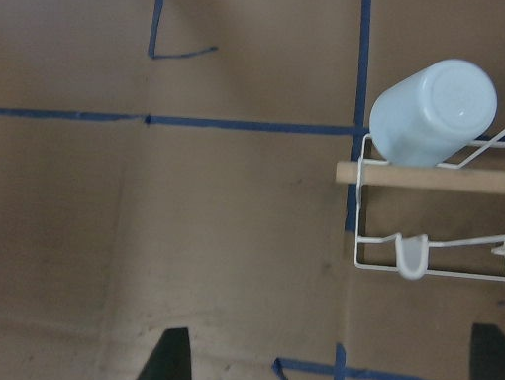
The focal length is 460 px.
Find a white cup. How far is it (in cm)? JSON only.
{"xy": [429, 115], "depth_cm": 30.4}
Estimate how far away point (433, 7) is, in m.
0.480
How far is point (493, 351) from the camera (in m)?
0.129
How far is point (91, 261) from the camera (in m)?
0.497
